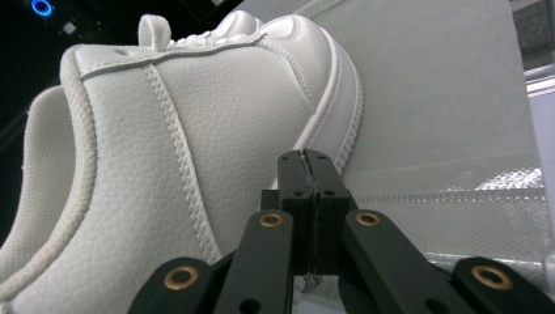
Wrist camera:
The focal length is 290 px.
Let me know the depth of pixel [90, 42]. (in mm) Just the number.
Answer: 1136
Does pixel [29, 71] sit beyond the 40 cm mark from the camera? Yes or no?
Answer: Yes
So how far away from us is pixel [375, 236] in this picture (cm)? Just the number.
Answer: 6.3
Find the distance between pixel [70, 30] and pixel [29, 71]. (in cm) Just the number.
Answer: 23.0
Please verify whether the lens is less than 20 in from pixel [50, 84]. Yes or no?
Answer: No
